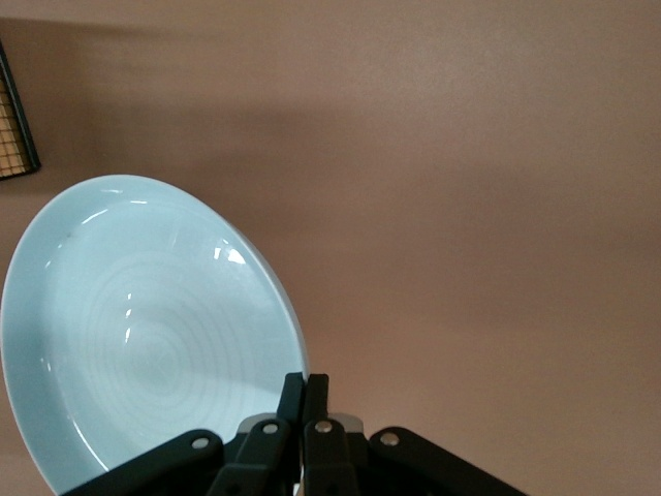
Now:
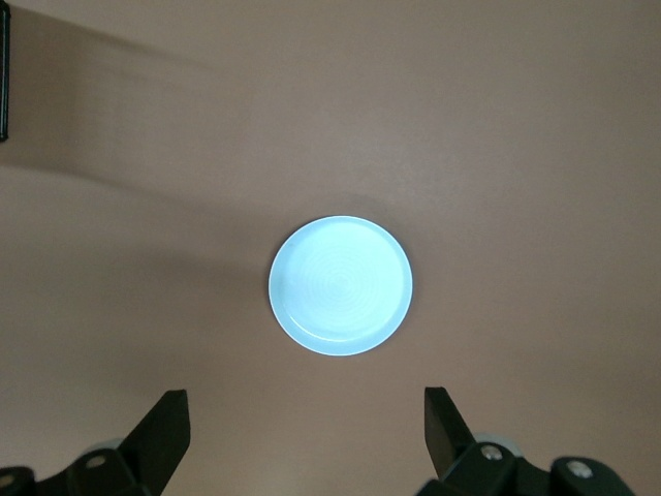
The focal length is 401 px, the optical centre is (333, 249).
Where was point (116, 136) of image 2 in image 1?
[141, 141]
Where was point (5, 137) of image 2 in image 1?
[38, 166]
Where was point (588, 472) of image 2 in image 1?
on the gripper
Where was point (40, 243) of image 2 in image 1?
hidden
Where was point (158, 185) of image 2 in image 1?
[198, 184]
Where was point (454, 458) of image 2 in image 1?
on the gripper
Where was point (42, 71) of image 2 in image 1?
[49, 86]
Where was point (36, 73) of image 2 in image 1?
[44, 90]
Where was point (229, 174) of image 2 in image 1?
[269, 156]
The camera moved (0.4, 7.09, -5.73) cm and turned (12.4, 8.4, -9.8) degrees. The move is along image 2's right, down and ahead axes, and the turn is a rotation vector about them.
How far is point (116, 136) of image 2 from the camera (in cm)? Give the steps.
Match in image 1: (141, 141)
Lens distortion: small
With the camera's turn undone = (141, 141) rotated by (-12.4, -8.4, 9.8) degrees = (89, 188)
Shift in y = 188 - 136 = 52 px
Pixels from centre = 188 - 249 = -61 px
Depth = (focal length * move down - pixels from centre * move ahead) / shift = (401 * 7.09 - (-61) * (-5.73)) / 52 = (2843.09 - 349.53) / 52 = 2493.56 / 52 = 48.0 cm
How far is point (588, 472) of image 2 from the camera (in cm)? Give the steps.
Match in image 1: it moves with the camera, so can't triangulate
Depth by eye: about 9.2 cm
